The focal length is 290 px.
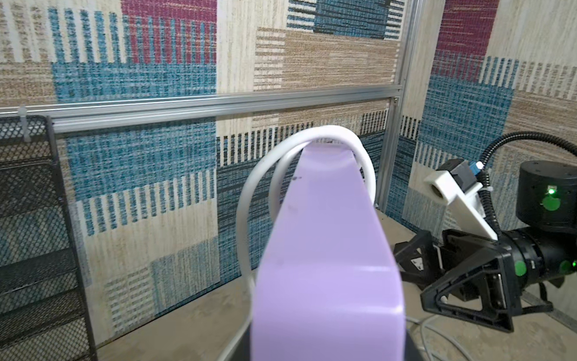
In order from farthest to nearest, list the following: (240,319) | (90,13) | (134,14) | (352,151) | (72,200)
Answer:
1. (240,319)
2. (72,200)
3. (134,14)
4. (90,13)
5. (352,151)

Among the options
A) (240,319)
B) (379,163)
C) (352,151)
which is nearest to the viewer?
(352,151)

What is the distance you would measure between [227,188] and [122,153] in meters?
0.197

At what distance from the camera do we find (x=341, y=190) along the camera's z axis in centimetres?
11.3

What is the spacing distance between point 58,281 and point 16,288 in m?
0.040

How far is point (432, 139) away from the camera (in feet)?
2.609

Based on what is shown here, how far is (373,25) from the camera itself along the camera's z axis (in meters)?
0.677

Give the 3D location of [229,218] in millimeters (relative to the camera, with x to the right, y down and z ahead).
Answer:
(-118, 69, 639)

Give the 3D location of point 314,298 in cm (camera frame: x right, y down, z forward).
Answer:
(0.6, 2.4, 6.8)

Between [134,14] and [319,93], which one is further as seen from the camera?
[319,93]

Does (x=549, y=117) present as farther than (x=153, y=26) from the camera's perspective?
Yes

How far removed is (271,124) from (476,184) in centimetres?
41.6

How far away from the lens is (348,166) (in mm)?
139

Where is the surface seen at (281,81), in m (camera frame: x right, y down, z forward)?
(-0.013, -0.190, 0.587)

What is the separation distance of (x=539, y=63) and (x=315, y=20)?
0.495 metres

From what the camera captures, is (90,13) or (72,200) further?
(72,200)

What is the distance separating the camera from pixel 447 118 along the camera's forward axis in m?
0.742

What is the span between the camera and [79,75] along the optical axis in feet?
1.286

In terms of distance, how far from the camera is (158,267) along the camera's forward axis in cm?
57.7

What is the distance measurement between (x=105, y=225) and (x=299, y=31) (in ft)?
1.493

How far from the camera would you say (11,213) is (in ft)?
1.311

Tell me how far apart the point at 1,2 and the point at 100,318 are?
1.412 ft

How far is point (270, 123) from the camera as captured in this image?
2.015ft
